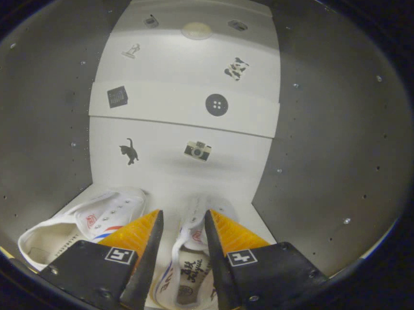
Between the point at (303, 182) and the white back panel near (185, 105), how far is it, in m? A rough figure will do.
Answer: 0.21 meters
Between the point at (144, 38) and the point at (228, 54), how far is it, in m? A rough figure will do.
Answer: 0.15 meters
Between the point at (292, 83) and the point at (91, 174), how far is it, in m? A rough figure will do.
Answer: 0.41 meters
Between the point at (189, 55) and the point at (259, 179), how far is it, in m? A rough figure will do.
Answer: 0.28 meters
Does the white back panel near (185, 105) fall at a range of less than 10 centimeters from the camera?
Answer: no
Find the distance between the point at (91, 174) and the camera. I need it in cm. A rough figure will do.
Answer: 24 centimeters
